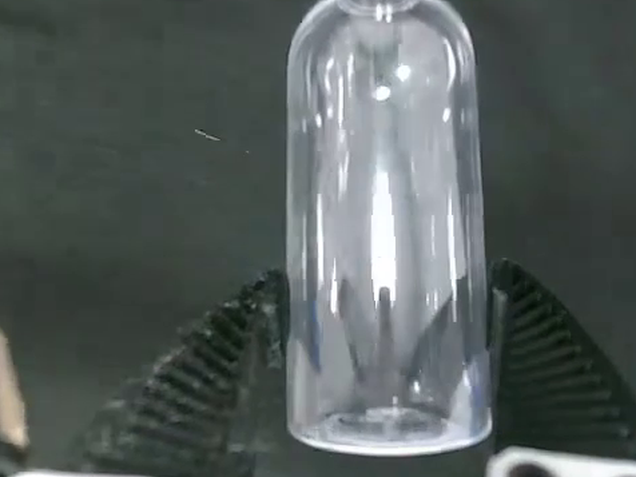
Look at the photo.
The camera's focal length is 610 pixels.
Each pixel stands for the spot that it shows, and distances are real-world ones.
point-to-point distance the spot at <80, 194>–the spot at <175, 453> - 11.2 cm.
sensor-to-spot at <535, 270> distance - 19.0 cm.
measured distance the spot at <535, 270> to the spot at <559, 283> - 1.0 cm.
the spot at <559, 283> depth estimate - 19.2 cm.
